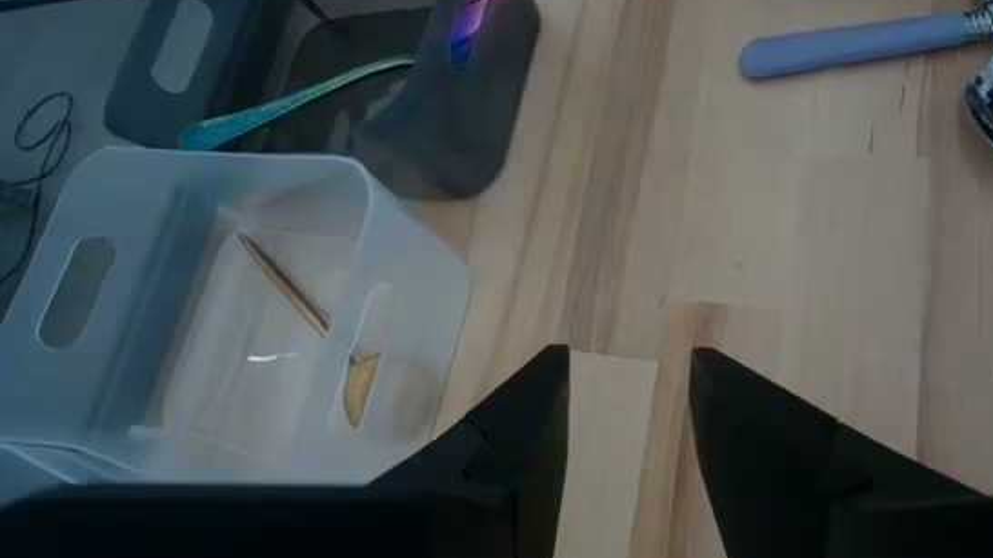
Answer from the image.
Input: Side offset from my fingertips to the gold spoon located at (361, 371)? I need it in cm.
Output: left: 9.6
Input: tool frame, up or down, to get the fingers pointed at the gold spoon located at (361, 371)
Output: down
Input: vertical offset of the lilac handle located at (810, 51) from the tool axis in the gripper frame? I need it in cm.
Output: up: 6.1
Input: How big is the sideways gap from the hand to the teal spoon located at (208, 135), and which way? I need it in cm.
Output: left: 21.6
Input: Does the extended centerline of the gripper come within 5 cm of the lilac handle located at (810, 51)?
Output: no
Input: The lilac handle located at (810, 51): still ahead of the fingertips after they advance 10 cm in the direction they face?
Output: yes
